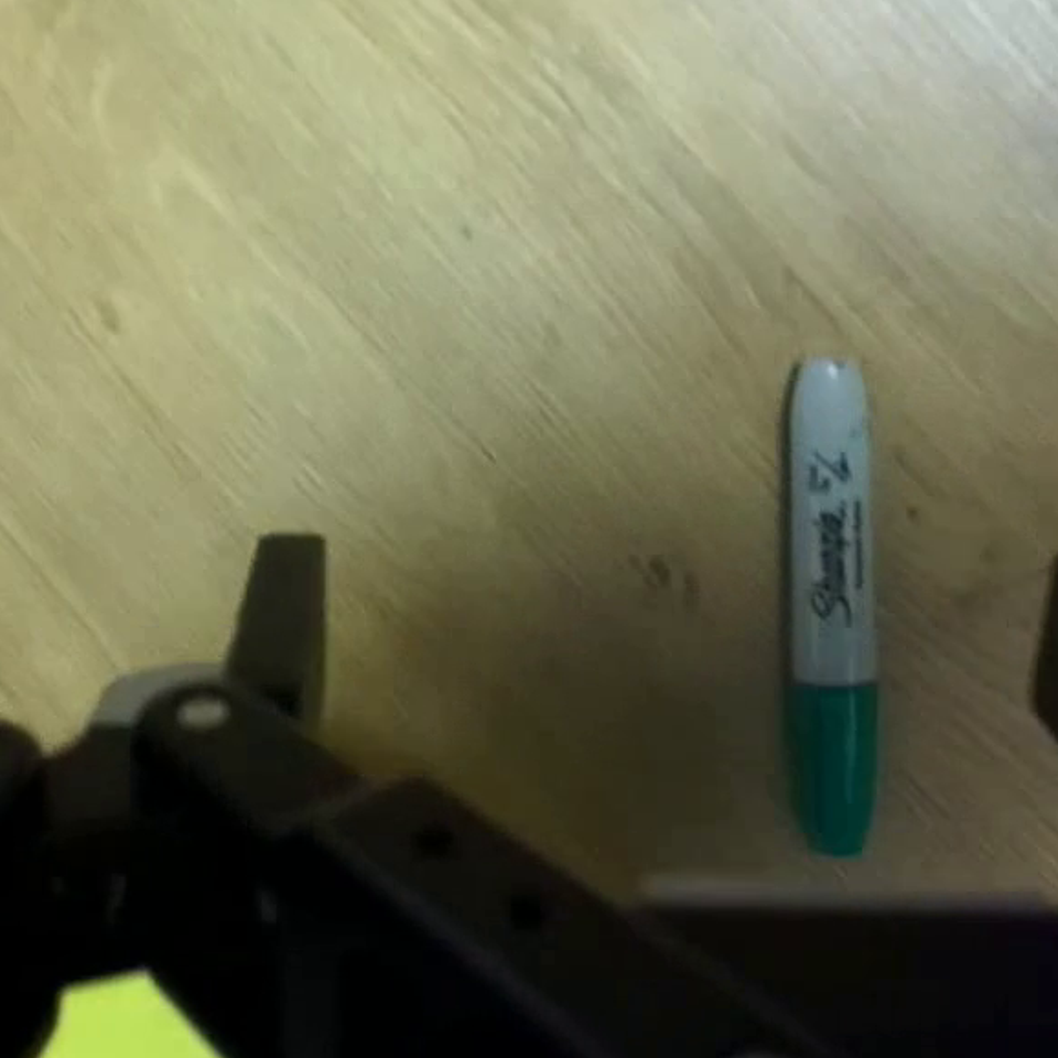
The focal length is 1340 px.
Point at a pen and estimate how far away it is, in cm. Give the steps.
Pixel: (828, 427)
Opposite edges: (831, 359), (831, 853)
Size in pixels = 853 − 359 = 494 px
Physical size ≈ 13.5 cm
Distance = focal length × physical size / size in pixels = 1340 × 13.5 / 494 = 36.6 cm
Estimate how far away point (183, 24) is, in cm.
37.7
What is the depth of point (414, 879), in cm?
8.8
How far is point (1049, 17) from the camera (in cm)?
31.4
